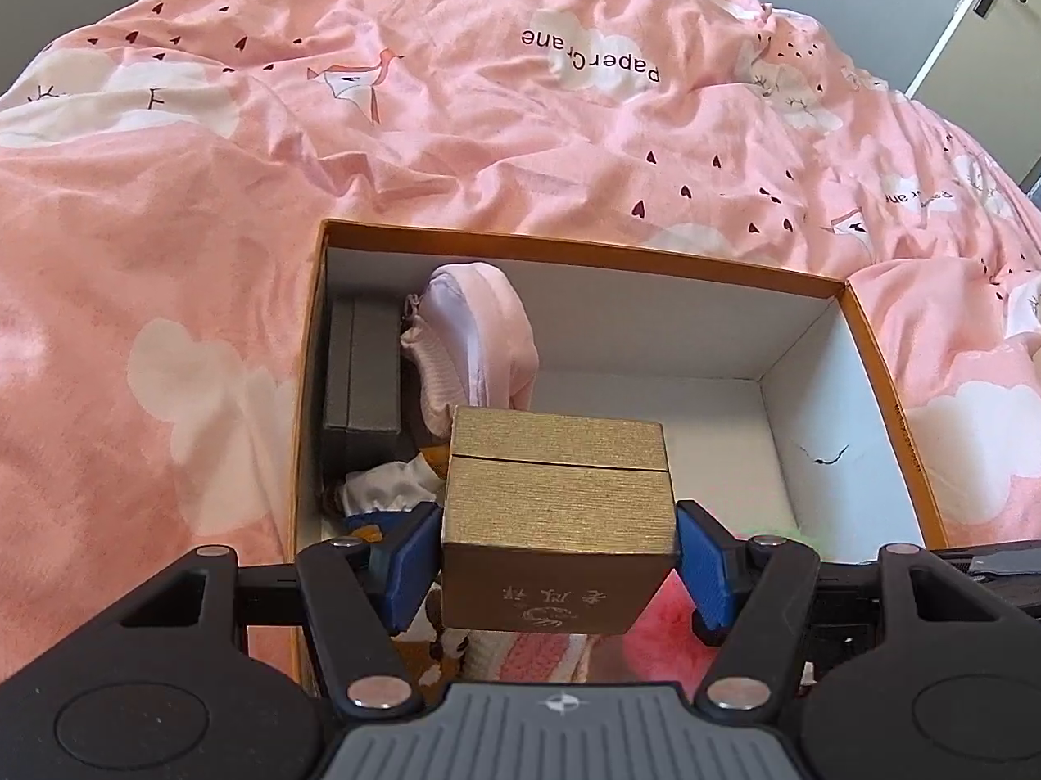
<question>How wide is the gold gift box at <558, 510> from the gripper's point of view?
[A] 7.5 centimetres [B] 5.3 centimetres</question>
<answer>B</answer>
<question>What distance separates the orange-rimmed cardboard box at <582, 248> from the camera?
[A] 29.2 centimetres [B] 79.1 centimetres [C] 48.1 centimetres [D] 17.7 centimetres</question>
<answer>A</answer>
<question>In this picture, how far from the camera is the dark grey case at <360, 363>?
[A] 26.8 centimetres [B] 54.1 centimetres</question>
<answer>A</answer>
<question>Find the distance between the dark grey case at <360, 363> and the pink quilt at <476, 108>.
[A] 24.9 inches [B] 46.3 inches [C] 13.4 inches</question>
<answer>C</answer>
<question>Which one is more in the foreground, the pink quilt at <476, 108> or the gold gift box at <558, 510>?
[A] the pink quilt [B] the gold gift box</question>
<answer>B</answer>
